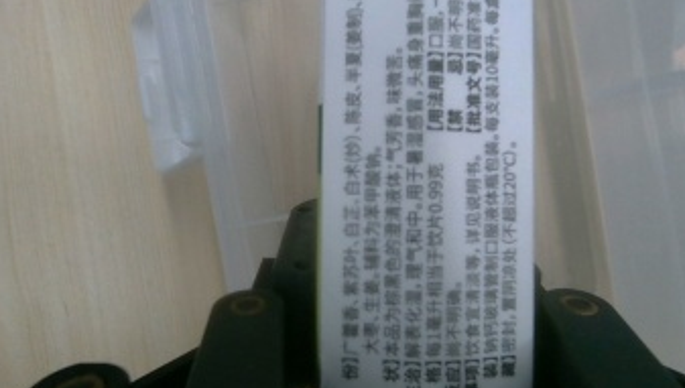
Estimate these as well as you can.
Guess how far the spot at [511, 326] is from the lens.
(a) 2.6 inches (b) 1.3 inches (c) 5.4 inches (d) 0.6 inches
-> a
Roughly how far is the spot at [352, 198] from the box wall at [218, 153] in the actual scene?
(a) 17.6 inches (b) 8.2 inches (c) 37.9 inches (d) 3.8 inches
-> d
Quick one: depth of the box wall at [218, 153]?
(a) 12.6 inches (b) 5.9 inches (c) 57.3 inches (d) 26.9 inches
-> b
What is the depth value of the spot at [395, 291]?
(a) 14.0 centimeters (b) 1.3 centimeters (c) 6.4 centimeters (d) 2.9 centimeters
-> c
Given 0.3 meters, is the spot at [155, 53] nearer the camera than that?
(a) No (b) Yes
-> b
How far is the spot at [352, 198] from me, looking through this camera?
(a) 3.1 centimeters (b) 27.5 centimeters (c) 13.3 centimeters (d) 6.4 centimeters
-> d
